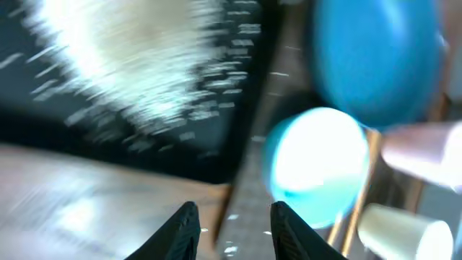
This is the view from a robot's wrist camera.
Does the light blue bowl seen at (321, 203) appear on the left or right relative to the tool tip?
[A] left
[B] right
[B]
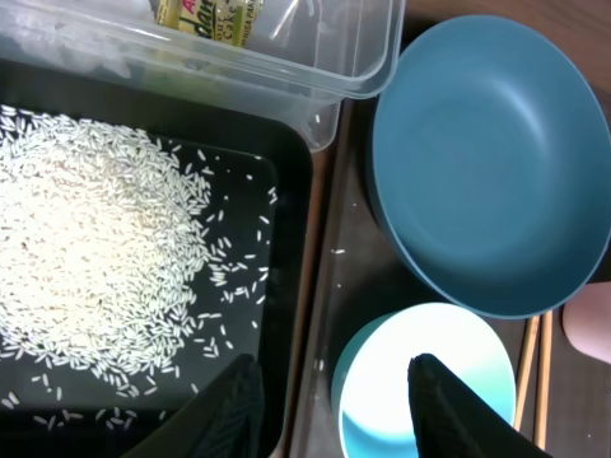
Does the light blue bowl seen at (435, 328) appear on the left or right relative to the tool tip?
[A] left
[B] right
[B]
